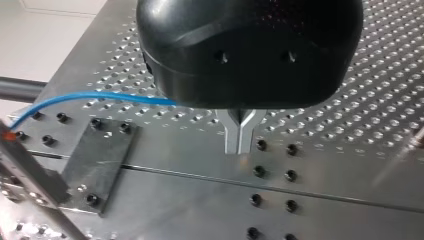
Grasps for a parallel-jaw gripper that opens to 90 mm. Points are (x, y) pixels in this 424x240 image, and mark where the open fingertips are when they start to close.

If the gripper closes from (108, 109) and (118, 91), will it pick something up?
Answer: Yes

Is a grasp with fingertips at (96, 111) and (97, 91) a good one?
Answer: Yes

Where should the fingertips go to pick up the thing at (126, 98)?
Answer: [[95, 119], [102, 83]]

